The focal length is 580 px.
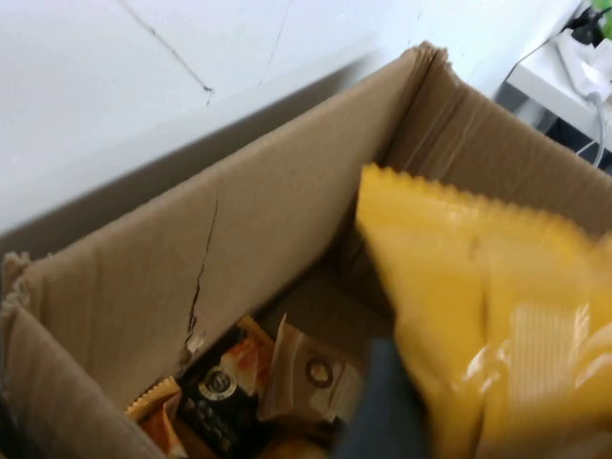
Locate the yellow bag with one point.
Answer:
(497, 306)

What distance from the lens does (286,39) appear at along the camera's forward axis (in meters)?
0.272

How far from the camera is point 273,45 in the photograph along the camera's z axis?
26.7cm

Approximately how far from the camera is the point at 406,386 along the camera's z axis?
0.091 metres

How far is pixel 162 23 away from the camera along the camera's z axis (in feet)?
0.679

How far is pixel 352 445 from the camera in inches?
3.03

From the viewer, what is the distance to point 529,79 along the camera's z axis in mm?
690

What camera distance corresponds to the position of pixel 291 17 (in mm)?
264

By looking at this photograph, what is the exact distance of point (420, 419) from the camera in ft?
0.272
